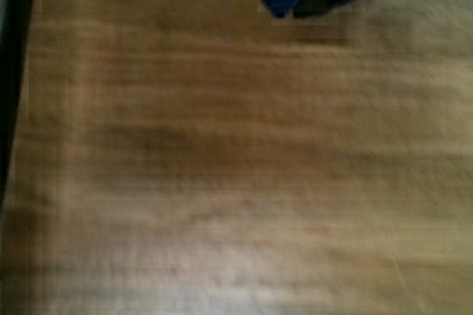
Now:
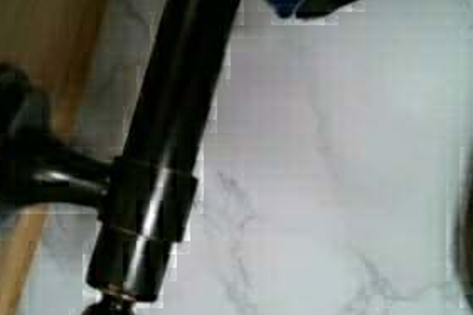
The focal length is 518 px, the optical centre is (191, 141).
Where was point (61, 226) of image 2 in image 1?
out of view
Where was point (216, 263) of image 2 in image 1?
out of view
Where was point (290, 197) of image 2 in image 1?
out of view
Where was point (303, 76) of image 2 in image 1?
out of view
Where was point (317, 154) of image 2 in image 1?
out of view
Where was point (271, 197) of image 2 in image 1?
out of view
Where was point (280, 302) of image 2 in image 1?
out of view
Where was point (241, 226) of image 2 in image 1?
out of view
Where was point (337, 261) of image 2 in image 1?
out of view
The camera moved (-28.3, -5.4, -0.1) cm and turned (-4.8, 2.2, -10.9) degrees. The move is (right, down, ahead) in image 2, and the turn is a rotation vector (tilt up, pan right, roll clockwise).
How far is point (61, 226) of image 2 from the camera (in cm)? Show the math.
In image 1: out of view, so can't triangulate
Estimated depth ~ 24.0 cm
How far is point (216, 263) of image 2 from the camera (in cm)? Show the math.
In image 1: out of view, so can't triangulate
Estimated depth ~ 23.5 cm
